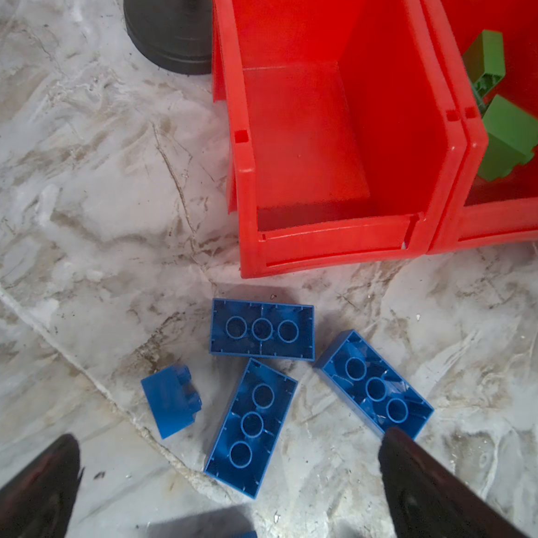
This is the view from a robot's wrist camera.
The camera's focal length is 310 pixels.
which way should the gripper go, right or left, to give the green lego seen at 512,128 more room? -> left
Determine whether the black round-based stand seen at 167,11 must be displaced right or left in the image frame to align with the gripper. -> right
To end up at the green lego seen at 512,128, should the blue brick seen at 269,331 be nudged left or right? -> right
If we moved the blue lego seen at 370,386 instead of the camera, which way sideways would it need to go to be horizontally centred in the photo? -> left
